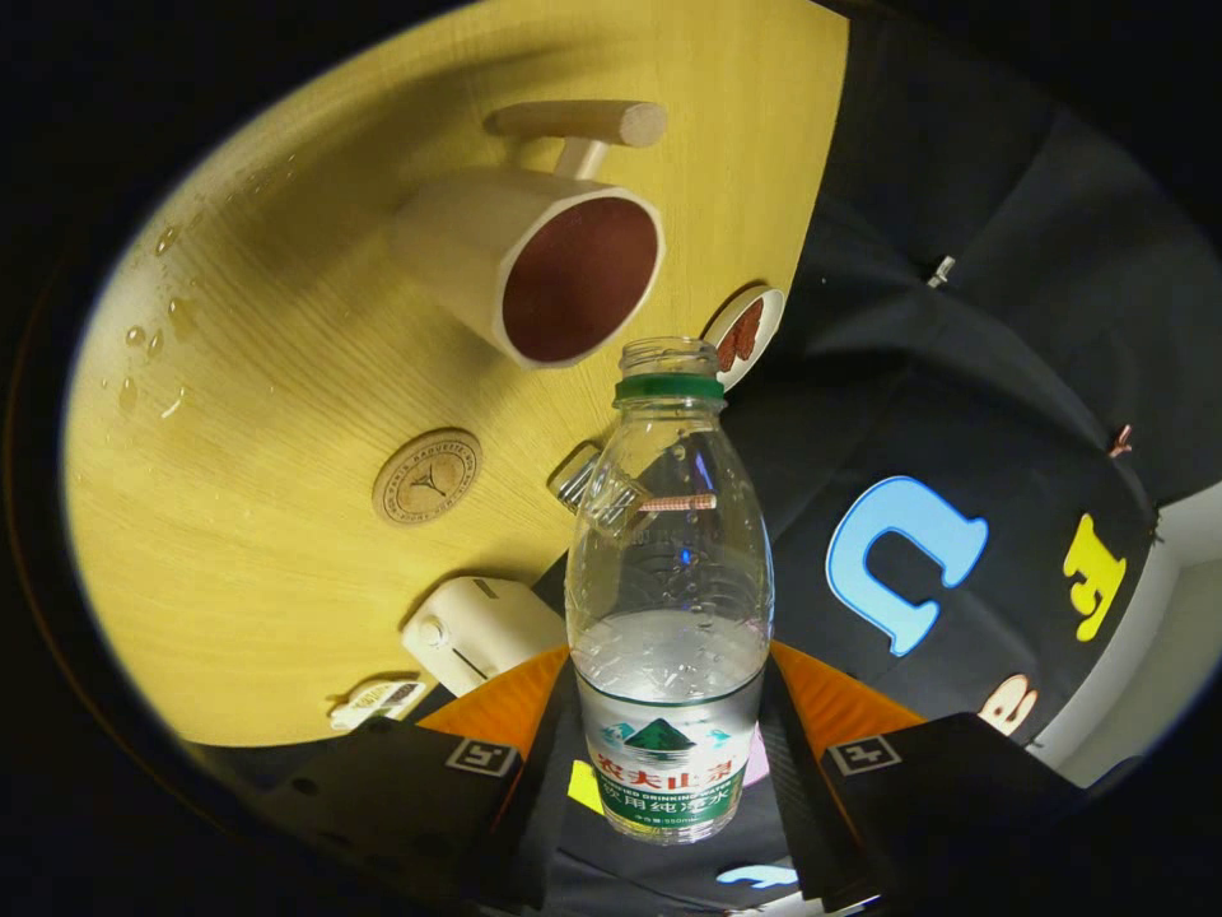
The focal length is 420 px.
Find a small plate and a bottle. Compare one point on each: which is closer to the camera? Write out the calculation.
Small plate: pixel (761, 297), depth ≈ 51.6 cm
Bottle: pixel (671, 594), depth ≈ 10.0 cm
Compare the depths: 10.0 < 51.6
Answer: bottle
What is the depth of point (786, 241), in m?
0.493
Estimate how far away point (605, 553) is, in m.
0.105
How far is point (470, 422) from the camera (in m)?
0.291
